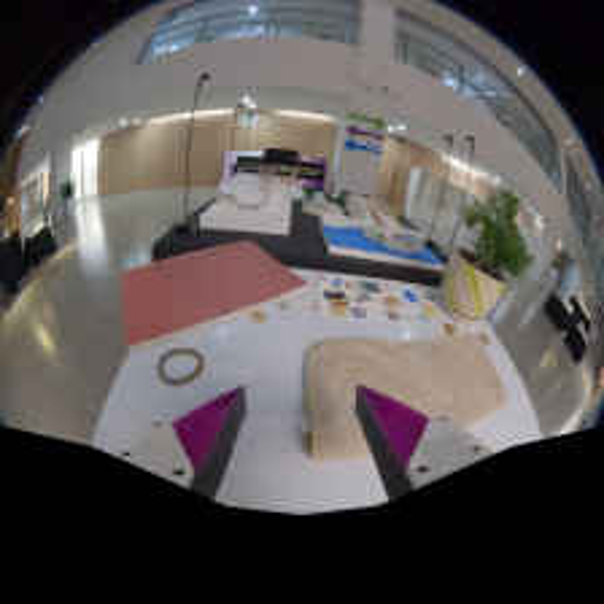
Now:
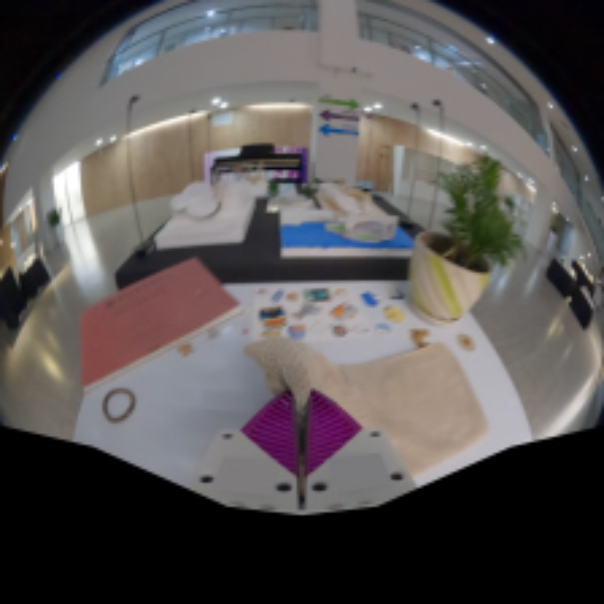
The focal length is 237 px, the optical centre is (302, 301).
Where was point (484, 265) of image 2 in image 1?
[501, 277]
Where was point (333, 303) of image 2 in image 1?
[382, 295]
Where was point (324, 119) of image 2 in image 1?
[350, 135]
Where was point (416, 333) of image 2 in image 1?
[448, 326]
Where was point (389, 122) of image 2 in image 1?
[408, 145]
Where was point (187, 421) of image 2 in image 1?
[271, 380]
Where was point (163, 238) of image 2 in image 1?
[207, 219]
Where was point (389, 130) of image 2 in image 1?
[407, 152]
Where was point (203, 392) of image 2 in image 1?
[284, 354]
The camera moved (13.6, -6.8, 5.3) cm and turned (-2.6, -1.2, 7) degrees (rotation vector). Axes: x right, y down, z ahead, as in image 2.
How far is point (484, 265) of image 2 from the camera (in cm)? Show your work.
Match in image 1: (501, 277)
Lens distortion: too large to triangulate
Depth by eye ≈ 36.3 cm
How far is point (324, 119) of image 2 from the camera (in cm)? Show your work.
Match in image 1: (350, 135)
Lens distortion: too large to triangulate
Depth by eye ≈ 250.9 cm
